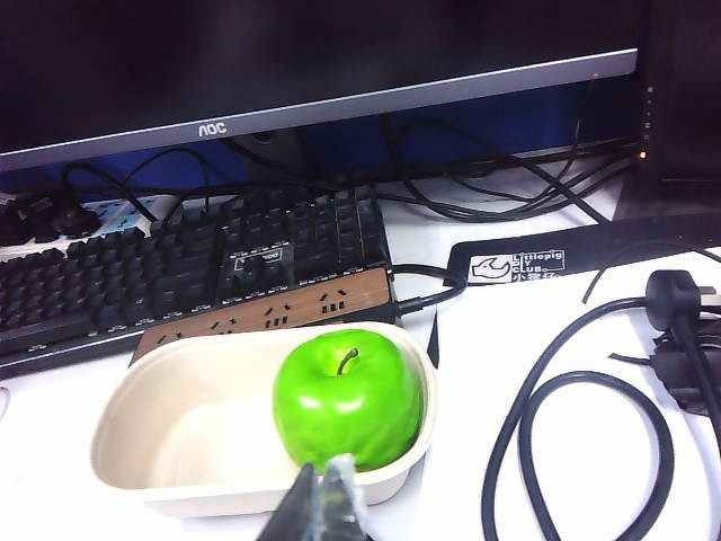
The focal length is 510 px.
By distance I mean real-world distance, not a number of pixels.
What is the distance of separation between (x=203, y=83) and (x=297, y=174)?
0.138 meters

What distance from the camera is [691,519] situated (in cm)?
24.0

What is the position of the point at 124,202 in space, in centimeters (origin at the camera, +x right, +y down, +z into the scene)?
(-27.8, -7.6, 58.9)

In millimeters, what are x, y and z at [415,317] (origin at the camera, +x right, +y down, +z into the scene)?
(37, 37, 391)

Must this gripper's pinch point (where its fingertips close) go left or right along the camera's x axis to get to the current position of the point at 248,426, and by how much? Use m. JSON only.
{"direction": "left", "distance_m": 0.067}

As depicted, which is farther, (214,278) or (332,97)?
(214,278)

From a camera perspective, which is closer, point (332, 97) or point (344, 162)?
point (332, 97)

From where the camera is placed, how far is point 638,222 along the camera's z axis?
0.409 m

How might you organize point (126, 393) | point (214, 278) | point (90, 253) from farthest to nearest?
point (90, 253) → point (214, 278) → point (126, 393)

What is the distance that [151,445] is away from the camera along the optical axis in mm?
309

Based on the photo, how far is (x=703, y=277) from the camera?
0.351 metres

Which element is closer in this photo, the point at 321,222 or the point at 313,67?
the point at 313,67

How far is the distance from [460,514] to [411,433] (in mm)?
50

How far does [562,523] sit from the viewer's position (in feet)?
0.824

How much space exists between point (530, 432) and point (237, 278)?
247 millimetres

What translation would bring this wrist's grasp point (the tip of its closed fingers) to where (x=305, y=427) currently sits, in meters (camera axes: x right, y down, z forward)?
(-0.021, 0.041, 0.157)

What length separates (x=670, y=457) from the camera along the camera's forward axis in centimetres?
25.6

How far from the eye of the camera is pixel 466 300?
390mm

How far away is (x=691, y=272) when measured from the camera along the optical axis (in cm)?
35.8

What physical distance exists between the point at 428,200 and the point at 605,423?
0.858 ft

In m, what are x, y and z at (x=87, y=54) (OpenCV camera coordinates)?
(-0.211, -0.162, 0.389)

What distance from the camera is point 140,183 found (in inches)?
23.72

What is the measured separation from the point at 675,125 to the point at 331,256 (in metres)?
0.272

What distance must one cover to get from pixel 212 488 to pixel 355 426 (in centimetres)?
7.5

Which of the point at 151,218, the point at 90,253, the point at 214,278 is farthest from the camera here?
the point at 151,218

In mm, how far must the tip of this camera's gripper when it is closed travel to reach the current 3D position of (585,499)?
216

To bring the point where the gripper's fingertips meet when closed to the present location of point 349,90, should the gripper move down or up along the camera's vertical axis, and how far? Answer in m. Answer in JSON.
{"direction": "up", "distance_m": 0.169}
